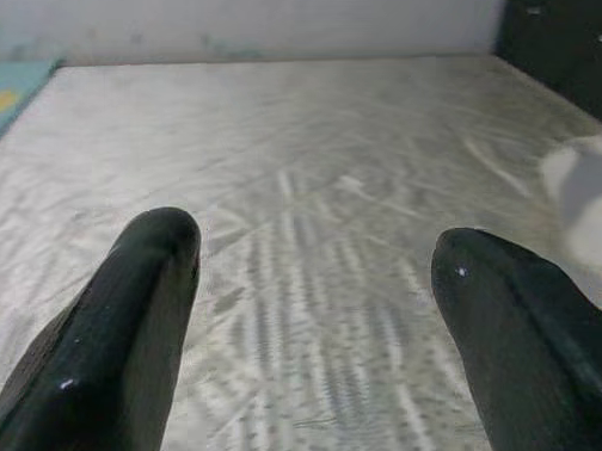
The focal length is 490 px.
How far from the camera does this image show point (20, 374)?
6.3cm

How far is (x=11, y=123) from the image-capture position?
99.2cm

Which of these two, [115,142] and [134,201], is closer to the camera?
[134,201]

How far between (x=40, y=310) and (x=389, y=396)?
424 millimetres

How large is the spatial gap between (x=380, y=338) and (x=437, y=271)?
0.478 metres

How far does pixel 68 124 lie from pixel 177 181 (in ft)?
1.148

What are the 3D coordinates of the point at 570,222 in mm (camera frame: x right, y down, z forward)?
(328, -4, 600)

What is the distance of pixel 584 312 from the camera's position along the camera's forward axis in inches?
2.79

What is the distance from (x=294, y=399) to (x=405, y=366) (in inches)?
5.01

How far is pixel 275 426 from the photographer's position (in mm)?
475

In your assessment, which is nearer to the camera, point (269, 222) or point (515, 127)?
point (269, 222)

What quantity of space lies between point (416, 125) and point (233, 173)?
419 mm

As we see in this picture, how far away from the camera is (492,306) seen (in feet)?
0.270

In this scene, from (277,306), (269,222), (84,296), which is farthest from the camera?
(269,222)

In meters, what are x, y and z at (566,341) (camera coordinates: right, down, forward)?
(0.035, 0.016, 0.066)

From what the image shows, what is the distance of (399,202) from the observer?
2.601 feet

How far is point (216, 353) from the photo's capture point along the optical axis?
54.2cm

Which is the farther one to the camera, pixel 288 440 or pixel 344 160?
pixel 344 160

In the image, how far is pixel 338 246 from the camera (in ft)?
2.293

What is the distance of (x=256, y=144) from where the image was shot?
3.081 ft

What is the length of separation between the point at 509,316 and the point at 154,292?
55 millimetres

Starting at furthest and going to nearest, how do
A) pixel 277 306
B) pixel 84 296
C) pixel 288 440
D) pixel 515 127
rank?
pixel 515 127 > pixel 277 306 > pixel 288 440 > pixel 84 296

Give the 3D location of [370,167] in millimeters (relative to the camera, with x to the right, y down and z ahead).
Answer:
(126, -105, 883)
